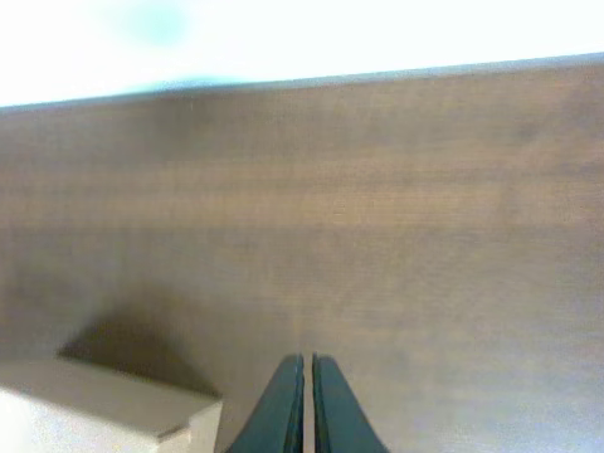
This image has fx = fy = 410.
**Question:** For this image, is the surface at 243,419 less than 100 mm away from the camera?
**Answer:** No

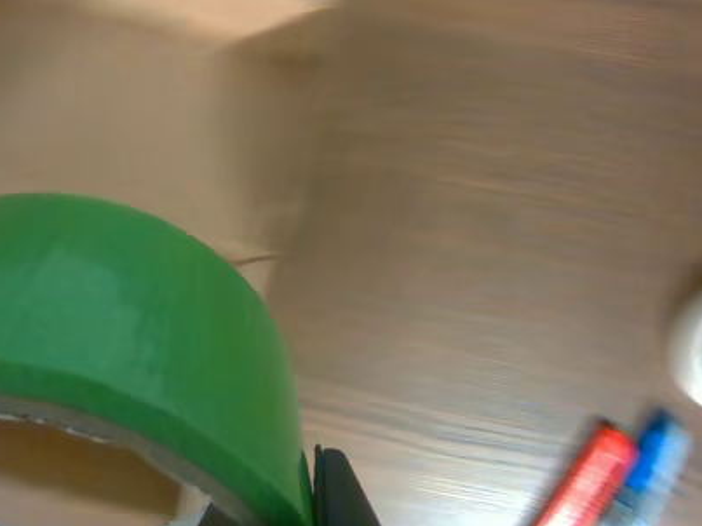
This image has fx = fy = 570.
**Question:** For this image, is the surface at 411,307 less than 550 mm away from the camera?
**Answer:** Yes

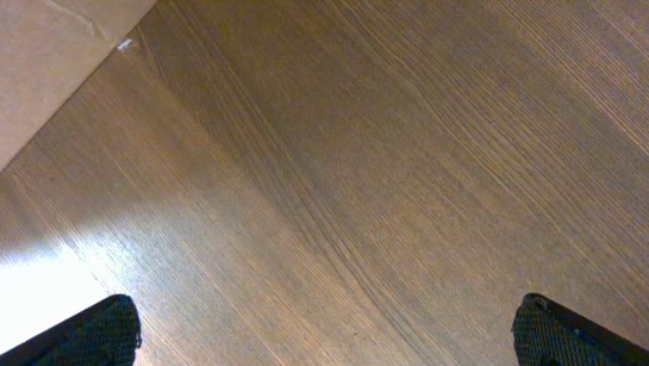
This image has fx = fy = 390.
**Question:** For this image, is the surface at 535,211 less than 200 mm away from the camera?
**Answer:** No

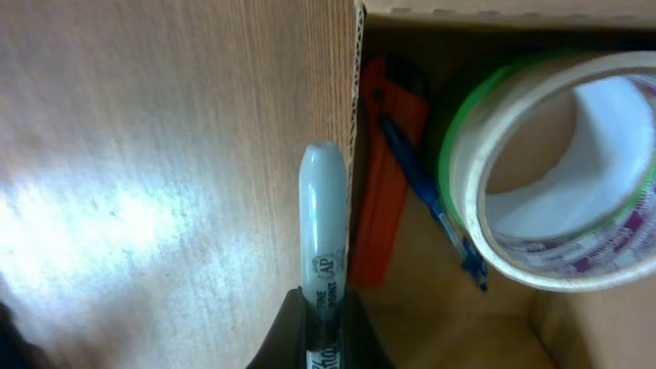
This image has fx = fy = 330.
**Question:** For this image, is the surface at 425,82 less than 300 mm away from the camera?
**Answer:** Yes

